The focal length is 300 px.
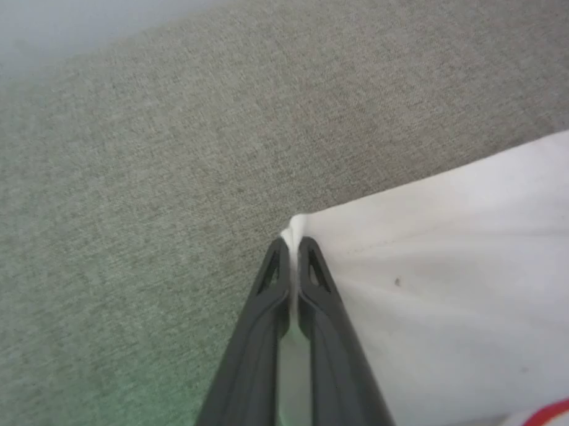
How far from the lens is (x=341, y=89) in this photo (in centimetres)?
13.6

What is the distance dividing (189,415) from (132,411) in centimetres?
1.8

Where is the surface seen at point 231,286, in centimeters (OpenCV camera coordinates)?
(-1.8, 2.6, 10.9)

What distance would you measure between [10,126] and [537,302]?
0.225m

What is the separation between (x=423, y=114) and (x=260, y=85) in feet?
0.244

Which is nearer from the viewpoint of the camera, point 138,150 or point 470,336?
point 470,336

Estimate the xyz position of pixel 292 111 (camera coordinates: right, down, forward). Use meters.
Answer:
(0.003, -0.045, 0.133)

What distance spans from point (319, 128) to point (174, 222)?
0.229 ft

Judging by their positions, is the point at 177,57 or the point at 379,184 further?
the point at 177,57

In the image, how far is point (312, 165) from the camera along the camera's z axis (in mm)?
124

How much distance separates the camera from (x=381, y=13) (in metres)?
0.153

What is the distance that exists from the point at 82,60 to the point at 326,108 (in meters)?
0.124

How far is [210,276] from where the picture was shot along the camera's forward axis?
0.363 feet

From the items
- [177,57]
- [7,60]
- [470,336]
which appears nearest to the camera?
[470,336]

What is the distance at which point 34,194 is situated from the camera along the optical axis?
0.126m

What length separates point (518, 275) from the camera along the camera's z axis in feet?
0.335

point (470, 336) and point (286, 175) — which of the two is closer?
point (470, 336)

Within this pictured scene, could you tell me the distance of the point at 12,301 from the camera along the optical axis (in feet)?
0.365

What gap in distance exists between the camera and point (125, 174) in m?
0.127

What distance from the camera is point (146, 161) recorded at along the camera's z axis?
0.129m

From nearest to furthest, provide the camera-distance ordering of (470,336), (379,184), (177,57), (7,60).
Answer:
(470,336)
(379,184)
(177,57)
(7,60)

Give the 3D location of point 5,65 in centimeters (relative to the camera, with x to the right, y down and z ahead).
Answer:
(-23.1, -12.2, 25.1)

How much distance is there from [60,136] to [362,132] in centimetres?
13.1
